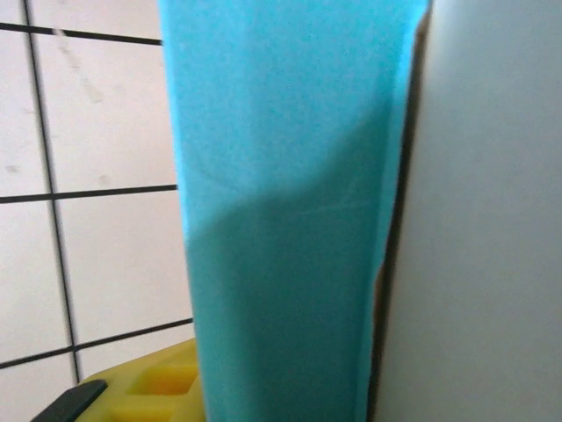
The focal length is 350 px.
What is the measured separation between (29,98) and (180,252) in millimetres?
133

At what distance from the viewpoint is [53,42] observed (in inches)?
8.27

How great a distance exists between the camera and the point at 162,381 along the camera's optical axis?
0.070 meters

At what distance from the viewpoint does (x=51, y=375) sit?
22.1 cm

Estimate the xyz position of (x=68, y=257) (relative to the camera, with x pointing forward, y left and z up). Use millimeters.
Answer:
(221, 136, -27)

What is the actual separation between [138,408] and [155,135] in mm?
212

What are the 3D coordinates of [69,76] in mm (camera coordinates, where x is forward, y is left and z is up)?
(215, 132, 87)

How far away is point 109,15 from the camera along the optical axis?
22.2 cm

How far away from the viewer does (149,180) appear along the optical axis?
24.0 centimetres

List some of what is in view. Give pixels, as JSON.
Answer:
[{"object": "teal card", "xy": [281, 221]}]

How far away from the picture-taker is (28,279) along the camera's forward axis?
0.212 metres

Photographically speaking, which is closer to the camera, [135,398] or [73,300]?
[135,398]

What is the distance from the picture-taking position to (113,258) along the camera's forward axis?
9.17 inches

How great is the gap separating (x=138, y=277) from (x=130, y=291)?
11 mm

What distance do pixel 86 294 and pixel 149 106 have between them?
0.434ft

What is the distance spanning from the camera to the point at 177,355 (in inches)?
2.89

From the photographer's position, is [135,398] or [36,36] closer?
[135,398]
